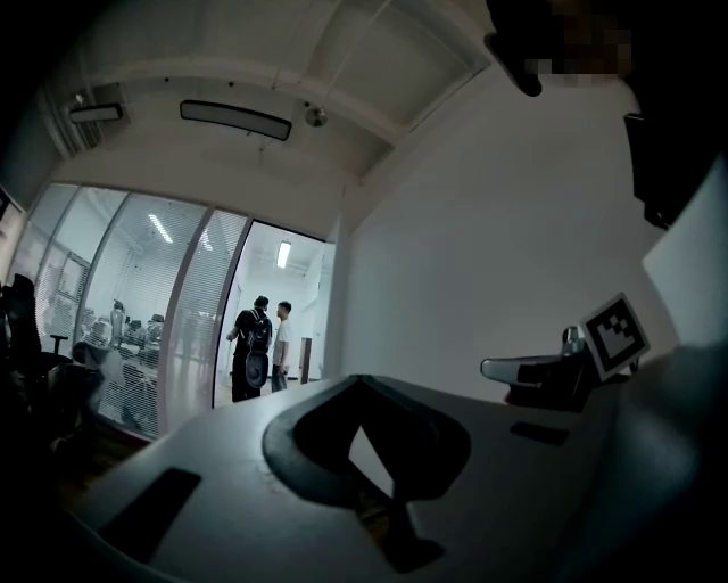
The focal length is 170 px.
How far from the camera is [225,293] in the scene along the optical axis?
1292 mm

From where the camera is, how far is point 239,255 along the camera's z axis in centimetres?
142.4

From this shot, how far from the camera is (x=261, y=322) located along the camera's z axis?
2007 millimetres

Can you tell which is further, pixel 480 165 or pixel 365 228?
pixel 365 228

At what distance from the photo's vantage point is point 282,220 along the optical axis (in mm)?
1689

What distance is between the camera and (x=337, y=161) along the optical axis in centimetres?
221.7

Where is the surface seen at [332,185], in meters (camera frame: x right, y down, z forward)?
(-0.427, -1.501, 2.153)

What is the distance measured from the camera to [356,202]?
2321mm

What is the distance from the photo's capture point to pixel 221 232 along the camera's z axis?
1.353m

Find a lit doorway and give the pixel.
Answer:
(276, 330)

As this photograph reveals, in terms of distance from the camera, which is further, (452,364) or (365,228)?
(365,228)

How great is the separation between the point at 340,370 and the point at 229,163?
2699 millimetres

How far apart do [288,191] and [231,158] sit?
886 mm

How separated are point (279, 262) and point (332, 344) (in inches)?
108.51

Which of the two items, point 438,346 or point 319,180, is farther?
point 319,180

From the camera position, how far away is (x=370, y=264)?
60.88 inches

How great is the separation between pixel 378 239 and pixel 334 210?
95.9cm

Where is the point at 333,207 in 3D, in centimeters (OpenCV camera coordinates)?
(-38.1, -109.6, 207.7)
